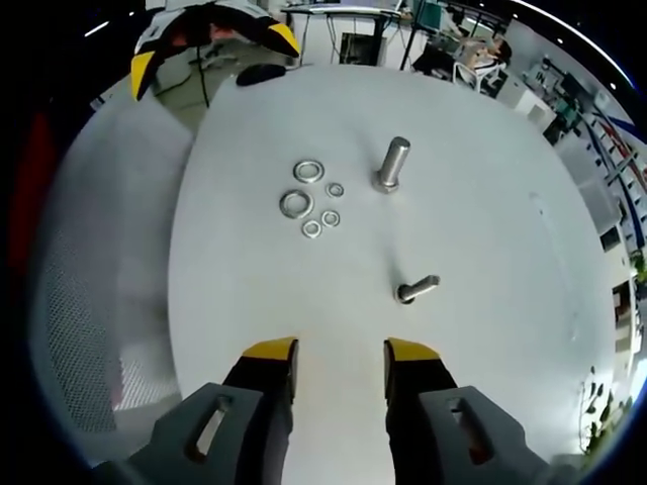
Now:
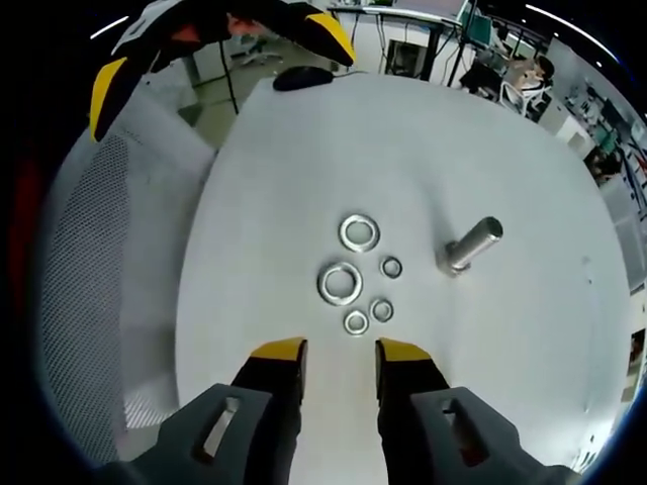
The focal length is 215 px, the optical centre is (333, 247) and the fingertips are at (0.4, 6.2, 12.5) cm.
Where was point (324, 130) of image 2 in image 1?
[279, 110]
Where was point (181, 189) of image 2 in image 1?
[167, 169]
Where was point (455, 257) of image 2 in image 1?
[383, 175]
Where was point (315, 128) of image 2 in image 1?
[272, 110]
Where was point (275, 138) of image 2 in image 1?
[241, 120]
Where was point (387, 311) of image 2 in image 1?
[335, 219]
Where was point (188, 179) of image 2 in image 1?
[172, 160]
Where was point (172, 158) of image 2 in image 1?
[158, 145]
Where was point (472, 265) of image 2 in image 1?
[400, 182]
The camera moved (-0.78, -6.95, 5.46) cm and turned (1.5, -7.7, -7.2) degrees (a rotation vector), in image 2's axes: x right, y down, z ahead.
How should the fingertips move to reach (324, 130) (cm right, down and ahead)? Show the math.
Same point in image 1: (279, 110)
Lens distortion: too large to triangulate
Depth ≈ 24.5 cm
Right of the camera ≈ -1.2 cm
Down from the camera ≈ -14.8 cm
From the fingertips = (right, down, depth) - fingertips = (-1.2, -14.8, 24.5) - (0.4, 6.2, 12.5) = (-1.6, -21.0, 12.0) cm
If I closed now, would that point be between the fingertips? no
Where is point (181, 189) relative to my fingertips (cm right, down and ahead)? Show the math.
Same point in image 1: (167, 169)
Lens distortion: too large to triangulate
Depth ≈ 20.1 cm
Right of the camera ≈ -17.9 cm
Down from the camera ≈ -6.8 cm
From the fingertips = (right, down, depth) - fingertips = (-17.9, -6.8, 20.1) - (0.4, 6.2, 12.5) = (-18.3, -13.0, 7.6) cm
If I closed now, would that point be between the fingertips? no
